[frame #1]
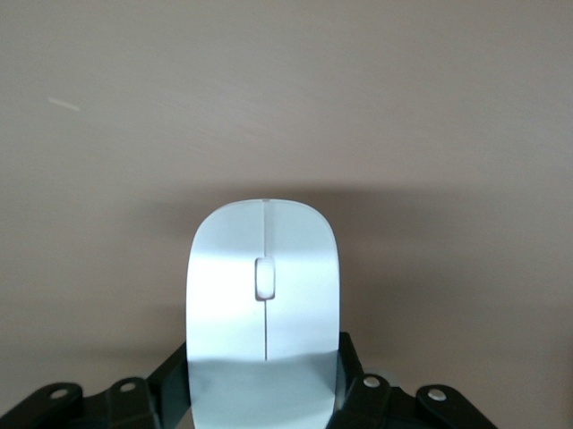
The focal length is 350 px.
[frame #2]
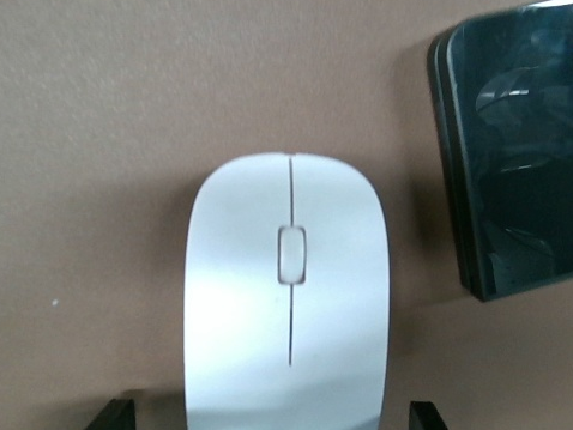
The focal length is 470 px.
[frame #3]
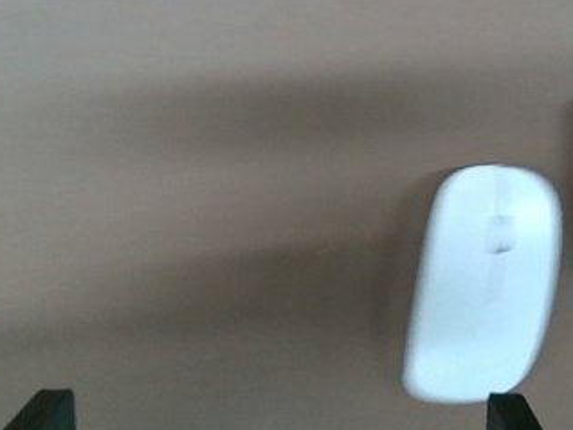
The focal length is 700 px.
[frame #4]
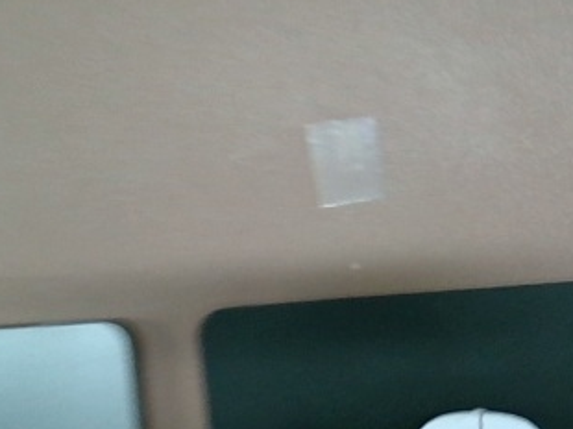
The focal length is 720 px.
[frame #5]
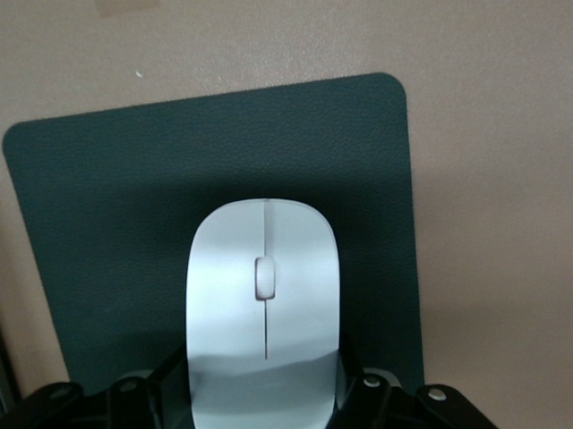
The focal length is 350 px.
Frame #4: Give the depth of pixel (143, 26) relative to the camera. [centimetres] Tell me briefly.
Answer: 26.6 cm from the camera.
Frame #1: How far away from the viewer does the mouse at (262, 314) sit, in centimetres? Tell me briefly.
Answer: Somewhere near 12.9 cm.
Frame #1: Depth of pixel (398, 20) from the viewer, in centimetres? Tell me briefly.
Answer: Close to 18.6 cm.
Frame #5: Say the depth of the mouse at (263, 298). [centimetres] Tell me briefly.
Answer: Estimated at 13.1 cm.
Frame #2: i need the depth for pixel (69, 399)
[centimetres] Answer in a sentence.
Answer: It's about 14.9 cm away.
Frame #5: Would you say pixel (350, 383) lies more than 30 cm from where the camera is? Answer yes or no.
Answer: no
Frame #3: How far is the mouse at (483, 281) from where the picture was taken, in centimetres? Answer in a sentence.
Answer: The mouse at (483, 281) sits about 31.7 cm away.
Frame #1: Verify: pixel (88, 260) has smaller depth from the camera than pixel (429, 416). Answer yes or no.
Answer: no
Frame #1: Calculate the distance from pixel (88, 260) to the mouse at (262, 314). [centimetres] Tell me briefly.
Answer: Just about 13.3 cm.
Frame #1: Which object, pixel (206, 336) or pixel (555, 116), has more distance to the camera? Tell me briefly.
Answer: pixel (555, 116)
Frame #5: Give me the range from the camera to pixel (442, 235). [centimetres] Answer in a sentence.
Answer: It's 15.1 cm away.
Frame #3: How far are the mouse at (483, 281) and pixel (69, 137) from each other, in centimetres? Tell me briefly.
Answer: approx 19.1 cm
